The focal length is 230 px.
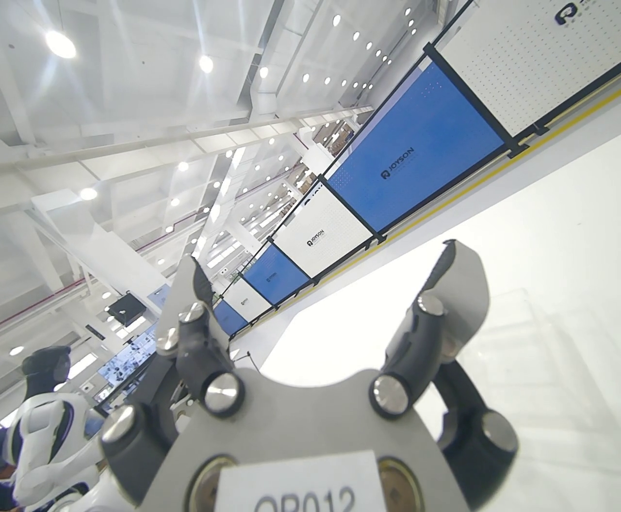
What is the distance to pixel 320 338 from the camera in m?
0.549

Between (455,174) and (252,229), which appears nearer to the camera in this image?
(455,174)

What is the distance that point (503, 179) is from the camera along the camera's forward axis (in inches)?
61.93

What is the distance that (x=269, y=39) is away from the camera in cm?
604.3

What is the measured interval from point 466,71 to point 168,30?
19.214 feet

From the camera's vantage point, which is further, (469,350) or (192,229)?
(192,229)

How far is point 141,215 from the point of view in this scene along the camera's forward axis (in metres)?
6.093

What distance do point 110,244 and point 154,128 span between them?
121.06 inches

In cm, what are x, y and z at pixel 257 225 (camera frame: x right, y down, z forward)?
(-190.7, -69.1, 764.2)

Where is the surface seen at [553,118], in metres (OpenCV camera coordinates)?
(1.588, -0.838, 1.439)

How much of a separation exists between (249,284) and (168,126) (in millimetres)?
4892

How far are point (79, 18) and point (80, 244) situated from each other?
3.881 meters

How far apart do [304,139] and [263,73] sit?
7.659 ft

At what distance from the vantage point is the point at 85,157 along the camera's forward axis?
4.512 metres

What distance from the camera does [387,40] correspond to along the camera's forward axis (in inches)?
297.59

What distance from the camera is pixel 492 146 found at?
1818 mm

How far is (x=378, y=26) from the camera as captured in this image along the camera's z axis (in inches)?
291.99

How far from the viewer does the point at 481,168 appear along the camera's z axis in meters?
1.932

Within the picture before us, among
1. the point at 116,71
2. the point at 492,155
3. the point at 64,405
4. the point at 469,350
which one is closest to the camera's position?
the point at 469,350

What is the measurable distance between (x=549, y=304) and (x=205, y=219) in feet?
28.440

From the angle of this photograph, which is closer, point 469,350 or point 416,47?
point 469,350

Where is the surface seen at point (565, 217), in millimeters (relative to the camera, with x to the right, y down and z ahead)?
(309, -34, 267)

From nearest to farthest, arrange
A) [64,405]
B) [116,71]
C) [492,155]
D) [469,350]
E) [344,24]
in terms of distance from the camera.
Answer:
1. [469,350]
2. [64,405]
3. [492,155]
4. [116,71]
5. [344,24]
